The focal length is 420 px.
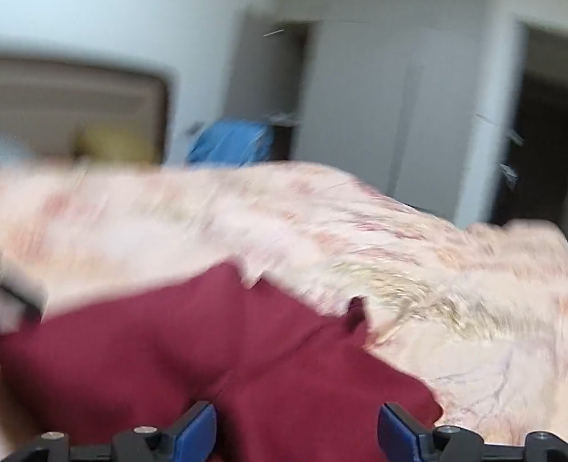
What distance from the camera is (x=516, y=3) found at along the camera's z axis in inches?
94.07

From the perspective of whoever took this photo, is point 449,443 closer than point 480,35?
Yes

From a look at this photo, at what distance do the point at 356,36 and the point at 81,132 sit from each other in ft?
6.958

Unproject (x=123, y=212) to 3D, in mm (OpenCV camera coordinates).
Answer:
(-310, -43, 790)

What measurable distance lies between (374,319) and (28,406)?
0.364m

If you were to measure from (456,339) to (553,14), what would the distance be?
300.3cm

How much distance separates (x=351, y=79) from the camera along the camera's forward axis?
3042 mm

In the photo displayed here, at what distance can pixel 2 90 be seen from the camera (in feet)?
4.982

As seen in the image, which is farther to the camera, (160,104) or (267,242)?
(160,104)

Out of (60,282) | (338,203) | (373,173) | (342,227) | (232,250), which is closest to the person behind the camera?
(60,282)

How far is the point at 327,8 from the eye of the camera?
3.088 metres

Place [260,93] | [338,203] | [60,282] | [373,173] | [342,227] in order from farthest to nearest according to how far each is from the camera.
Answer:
[260,93], [373,173], [338,203], [342,227], [60,282]

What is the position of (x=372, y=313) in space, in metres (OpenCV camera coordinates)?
(0.104, 0.095, 0.485)

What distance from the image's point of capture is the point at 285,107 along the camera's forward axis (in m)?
3.854

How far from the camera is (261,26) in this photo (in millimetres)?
3302

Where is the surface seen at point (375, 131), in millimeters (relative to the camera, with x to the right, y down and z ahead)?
(653, -735, 2990)

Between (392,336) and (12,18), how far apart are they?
7.467 feet

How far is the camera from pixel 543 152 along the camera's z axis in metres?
3.703

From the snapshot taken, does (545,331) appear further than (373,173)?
No

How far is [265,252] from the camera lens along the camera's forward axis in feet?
2.213

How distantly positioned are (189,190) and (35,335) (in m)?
0.999

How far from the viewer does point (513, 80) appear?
2.498 metres

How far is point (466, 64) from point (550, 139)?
5.740 feet
